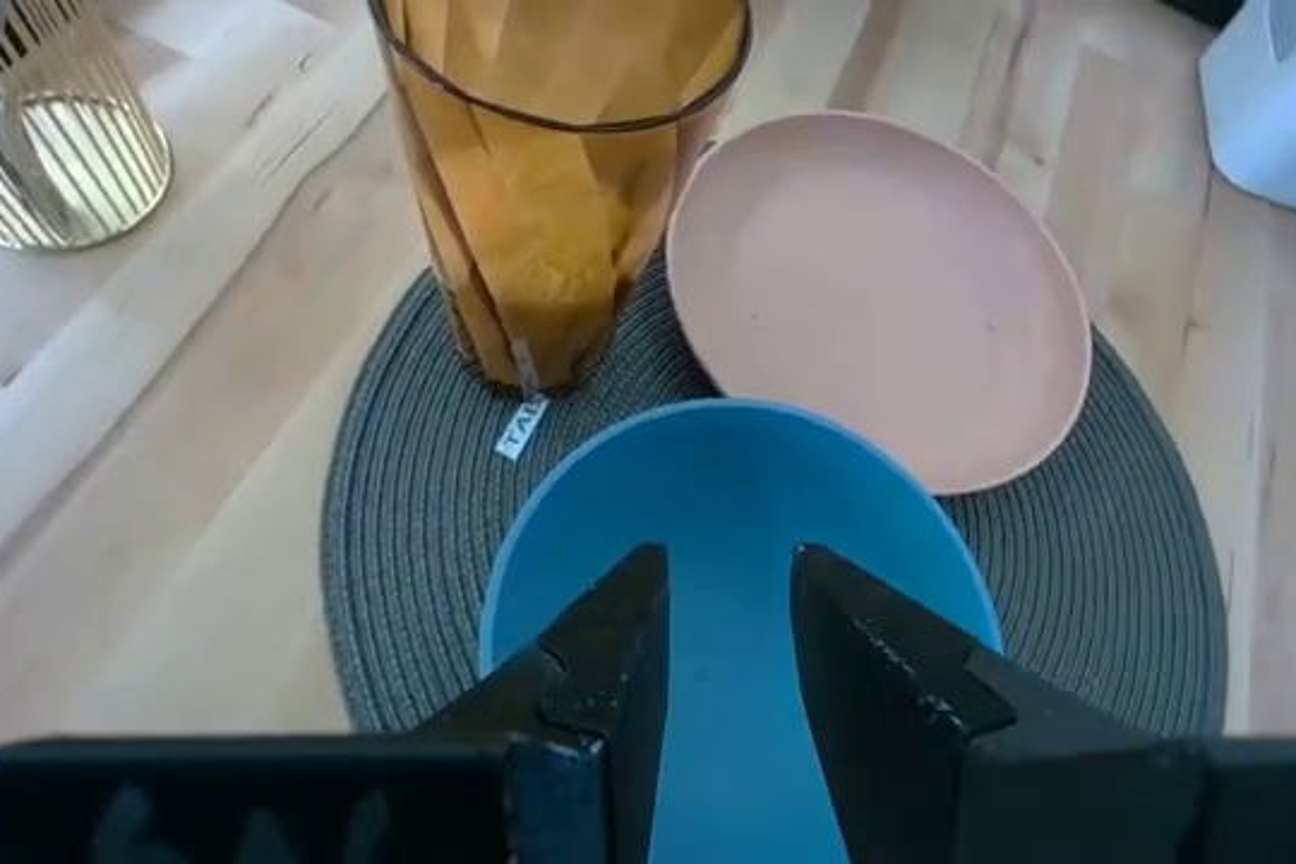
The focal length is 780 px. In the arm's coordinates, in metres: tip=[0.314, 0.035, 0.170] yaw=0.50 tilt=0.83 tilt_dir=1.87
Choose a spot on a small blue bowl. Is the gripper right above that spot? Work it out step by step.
Small blue bowl: pixel (728, 478)
Spot straight below the gripper: (584, 724)
Error right in the image ≈ 0.040 m
Error up in the image ≈ 0.073 m
Image right, in the arm's axes = (cos(yaw), sin(yaw)) = (cos(0.50), sin(0.50)) = (0.878, 0.479)
Image up, in the arm's axes = (-sin(yaw), cos(yaw)) = (-0.479, 0.878)
Move = error right × image right + error up × image up = 0.040 × (0.878, 0.479) + 0.073 × (-0.479, 0.878) = (0.000, 0.083) m
Target = tip + move = (0.314, 0.035) + (0.000, 0.083) = (0.314, 0.118) m
Length of the move = √(0.000² + 0.083²) = 0.083 m
Lined up (within 0.02 m)? 0.083 ≥ 0.02, so no
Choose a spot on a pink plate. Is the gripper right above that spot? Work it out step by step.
Pink plate: pixel (877, 291)
Spot straight below the gripper: (584, 724)
Error right in the image ≈ 0.128 m
Error up in the image ≈ 0.193 m
Image right, in the arm's axes = (cos(yaw), sin(yaw)) = (cos(0.50), sin(0.50)) = (0.878, 0.479)
Image up, in the arm's axes = (-sin(yaw), cos(yaw)) = (-0.479, 0.878)
Move = error right × image right + error up × image up = 0.128 × (0.878, 0.479) + 0.193 × (-0.479, 0.878) = (0.020, 0.231) m
Target = tip + move = (0.314, 0.035) + (0.020, 0.231) = (0.334, 0.266) m
Length of the move = √(0.020² + 0.231²) = 0.232 m
Lined up (within 0.02 m)? 0.232 ≥ 0.02, so no
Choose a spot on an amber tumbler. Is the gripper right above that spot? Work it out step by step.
Amber tumbler: pixel (562, 94)
Spot straight below the gripper: (584, 724)
Error right in the image ≈ -0.026 m
Error up in the image ≈ 0.171 m
Image right, in the arm's axes = (cos(yaw), sin(yaw)) = (cos(0.50), sin(0.50)) = (0.878, 0.479)
Image up, in the arm's axes = (-sin(yaw), cos(yaw)) = (-0.479, 0.878)
Move = error right × image right + error up × image up = -0.026 × (0.878, 0.479) + 0.171 × (-0.479, 0.878) = (-0.105, 0.138) m
Target = tip + move = (0.314, 0.035) + (-0.105, 0.138) = (0.209, 0.173) m
Length of the move = √((-0.105)² + 0.138²) = 0.173 m
Lined up (within 0.02 m)? 0.173 ≥ 0.02, so no
